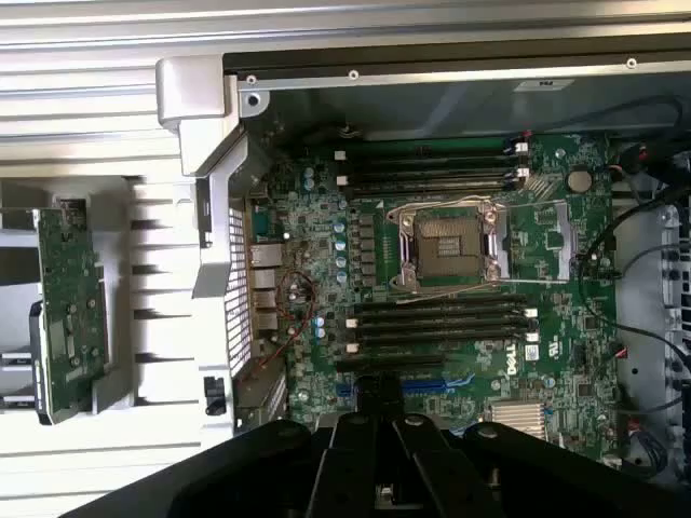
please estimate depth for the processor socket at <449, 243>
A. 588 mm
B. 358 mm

B

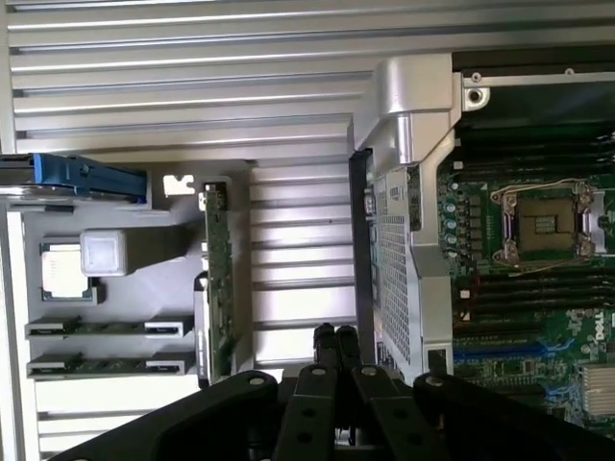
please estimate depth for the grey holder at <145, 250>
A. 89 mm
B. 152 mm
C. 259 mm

C

